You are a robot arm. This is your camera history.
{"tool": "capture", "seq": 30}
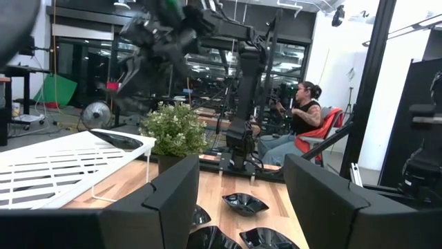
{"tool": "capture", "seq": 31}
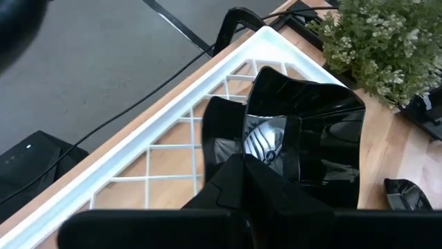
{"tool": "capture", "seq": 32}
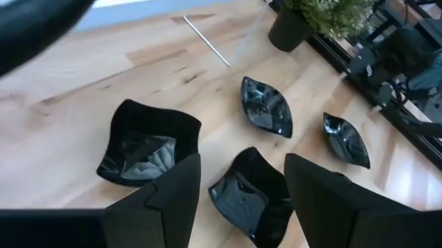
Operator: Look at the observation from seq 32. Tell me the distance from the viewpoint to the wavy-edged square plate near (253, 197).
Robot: 0.9 feet
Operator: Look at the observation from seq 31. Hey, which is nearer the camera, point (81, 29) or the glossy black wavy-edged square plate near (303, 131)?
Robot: The glossy black wavy-edged square plate near (303, 131)
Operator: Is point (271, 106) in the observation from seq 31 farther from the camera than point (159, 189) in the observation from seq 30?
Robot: Yes
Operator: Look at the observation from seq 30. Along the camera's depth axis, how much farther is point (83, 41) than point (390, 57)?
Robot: 2.7 feet
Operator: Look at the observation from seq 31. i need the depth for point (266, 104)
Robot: 0.5 feet
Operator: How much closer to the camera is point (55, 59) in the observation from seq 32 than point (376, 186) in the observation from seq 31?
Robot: 0.5 feet
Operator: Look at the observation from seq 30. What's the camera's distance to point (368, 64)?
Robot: 2.3 feet
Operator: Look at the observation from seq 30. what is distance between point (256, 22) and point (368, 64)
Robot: 12.2 feet
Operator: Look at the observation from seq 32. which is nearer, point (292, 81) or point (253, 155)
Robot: Point (253, 155)
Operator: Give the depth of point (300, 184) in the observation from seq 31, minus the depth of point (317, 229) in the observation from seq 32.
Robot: 0.2 feet
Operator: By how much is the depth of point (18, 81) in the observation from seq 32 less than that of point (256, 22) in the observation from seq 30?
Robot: 12.4 feet
